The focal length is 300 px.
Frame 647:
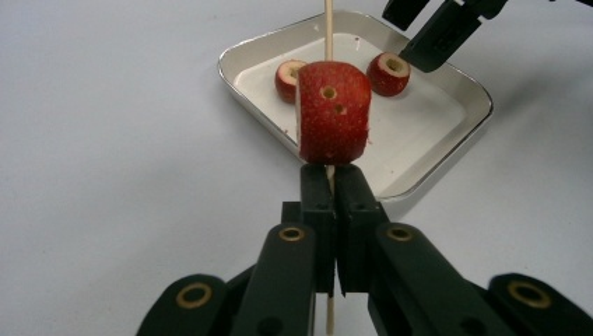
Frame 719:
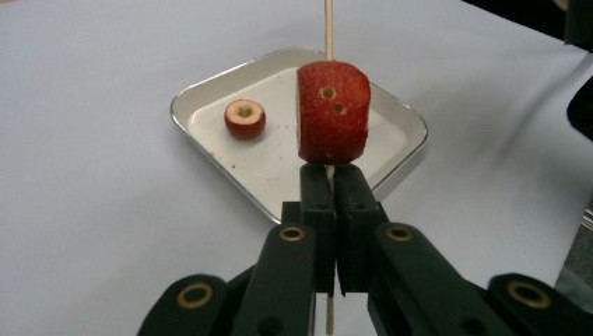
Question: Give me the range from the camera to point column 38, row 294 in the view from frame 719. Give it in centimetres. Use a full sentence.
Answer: Point column 38, row 294 in the view from frame 719 lies at roughly 14.6 centimeters from the camera.

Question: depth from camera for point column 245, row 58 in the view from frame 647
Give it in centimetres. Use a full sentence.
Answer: Point column 245, row 58 in the view from frame 647 has a depth from the camera of 21.6 centimeters.

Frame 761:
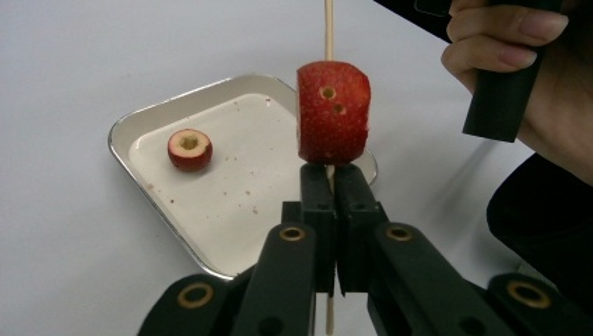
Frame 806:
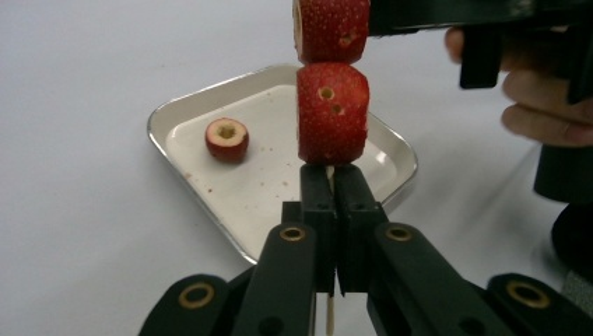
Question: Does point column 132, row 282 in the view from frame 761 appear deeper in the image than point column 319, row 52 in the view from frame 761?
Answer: No

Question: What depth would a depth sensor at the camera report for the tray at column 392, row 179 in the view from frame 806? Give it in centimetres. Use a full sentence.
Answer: The depth at the tray at column 392, row 179 in the view from frame 806 is 22.6 centimeters.

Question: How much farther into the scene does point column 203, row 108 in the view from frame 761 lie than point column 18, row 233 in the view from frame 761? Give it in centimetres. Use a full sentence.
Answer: Measured from the camera, point column 203, row 108 in the view from frame 761 sits behind point column 18, row 233 in the view from frame 761 by 8.7 centimeters.

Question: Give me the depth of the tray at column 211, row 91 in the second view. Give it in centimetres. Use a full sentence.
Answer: The camera is separated from the tray at column 211, row 91 in the second view by 24.0 centimeters.

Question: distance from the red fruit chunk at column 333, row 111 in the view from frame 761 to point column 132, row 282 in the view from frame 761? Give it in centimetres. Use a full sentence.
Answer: distance from the red fruit chunk at column 333, row 111 in the view from frame 761 to point column 132, row 282 in the view from frame 761 is roughly 14.6 centimeters

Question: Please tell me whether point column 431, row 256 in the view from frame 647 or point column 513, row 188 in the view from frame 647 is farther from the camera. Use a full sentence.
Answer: Comparing point column 431, row 256 in the view from frame 647 with point column 513, row 188 in the view from frame 647, the object at greater depth is point column 513, row 188 in the view from frame 647.

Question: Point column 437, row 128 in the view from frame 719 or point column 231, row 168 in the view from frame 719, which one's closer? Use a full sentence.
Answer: Measured from the camera, the closer of point column 231, row 168 in the view from frame 719 and point column 437, row 128 in the view from frame 719 is point column 231, row 168 in the view from frame 719.

